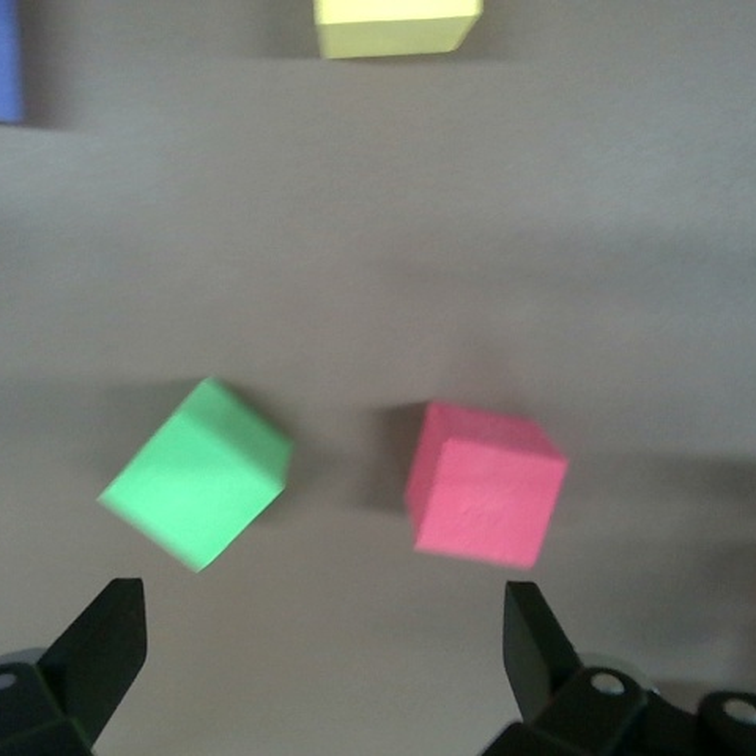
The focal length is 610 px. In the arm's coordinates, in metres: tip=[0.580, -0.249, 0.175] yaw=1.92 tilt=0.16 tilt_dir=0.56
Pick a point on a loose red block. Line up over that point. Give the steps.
Loose red block: pixel (485, 482)
Where the gripper would land: (332, 414)
Gap right in the image ≈ 0.074 m
Gap up in the image ≈ -0.019 m
Image right, in the arm's axes = (cos(yaw), sin(yaw)) = (cos(1.92), sin(1.92)) = (-0.342, 0.940)
Image up, in the arm's axes = (-sin(yaw), cos(yaw)) = (-0.940, -0.342)
Move = gap right * image right + gap up * image up = 0.074 * (-0.342, 0.940) + (-0.019) * (-0.940, -0.342) = (-0.007, 0.076) m
Goal = tip + move = (0.580, -0.249) + (-0.007, 0.076) = (0.573, -0.173) m
Length of the move = sqrt((-0.007)^2 + 0.076^2) = 0.076 m
Lined up before moving (within 0.02 m)? 0.076 >= 0.02, so no
